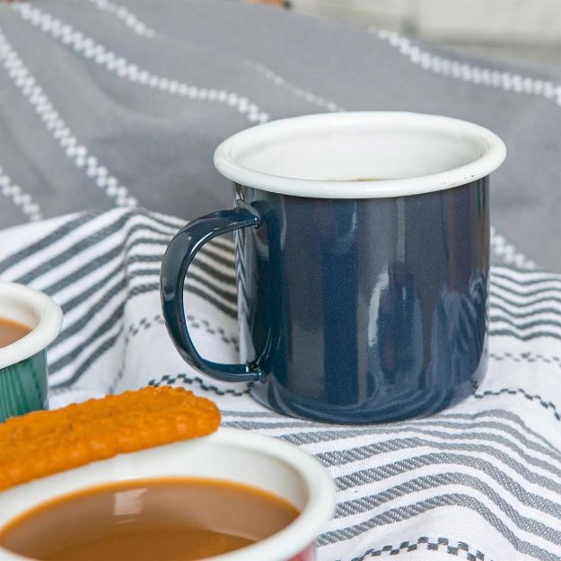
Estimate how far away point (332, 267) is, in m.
0.62
